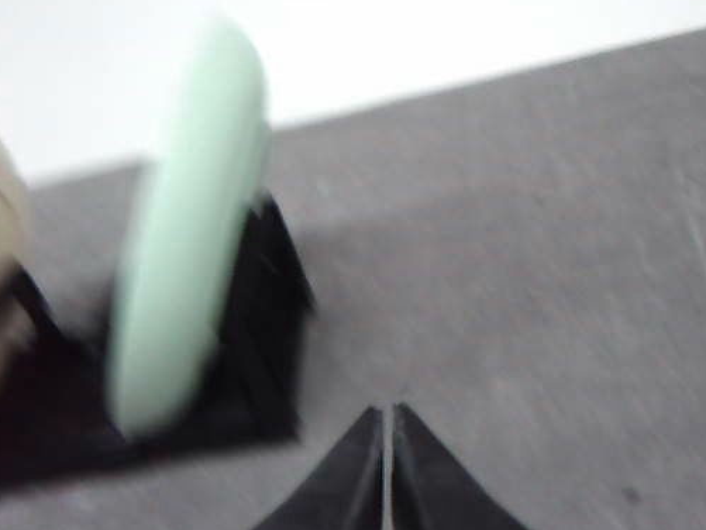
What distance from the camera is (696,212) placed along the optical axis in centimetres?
38.5

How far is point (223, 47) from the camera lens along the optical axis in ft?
0.893

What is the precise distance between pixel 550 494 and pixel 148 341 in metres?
0.169

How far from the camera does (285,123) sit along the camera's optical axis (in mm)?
736

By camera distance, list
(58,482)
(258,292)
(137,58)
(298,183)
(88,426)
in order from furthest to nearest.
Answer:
1. (137,58)
2. (298,183)
3. (88,426)
4. (58,482)
5. (258,292)

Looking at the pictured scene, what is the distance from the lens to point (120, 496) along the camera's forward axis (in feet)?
1.052

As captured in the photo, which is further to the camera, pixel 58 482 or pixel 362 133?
pixel 362 133

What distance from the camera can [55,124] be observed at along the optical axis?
759 mm

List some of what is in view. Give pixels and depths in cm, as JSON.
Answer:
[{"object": "green plate", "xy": [192, 247], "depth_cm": 23.9}]

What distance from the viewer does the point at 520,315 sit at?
34.9 centimetres

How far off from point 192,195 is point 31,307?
0.754ft

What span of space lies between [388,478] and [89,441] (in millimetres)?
197

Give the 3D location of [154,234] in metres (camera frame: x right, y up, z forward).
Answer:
(-0.070, 0.011, 0.230)

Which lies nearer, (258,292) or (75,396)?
(258,292)

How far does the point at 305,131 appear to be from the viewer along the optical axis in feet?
2.295

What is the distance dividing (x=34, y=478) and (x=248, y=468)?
0.121m

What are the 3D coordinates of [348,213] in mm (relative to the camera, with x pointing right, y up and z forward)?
(-3, 41, 512)

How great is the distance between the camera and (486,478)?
268mm
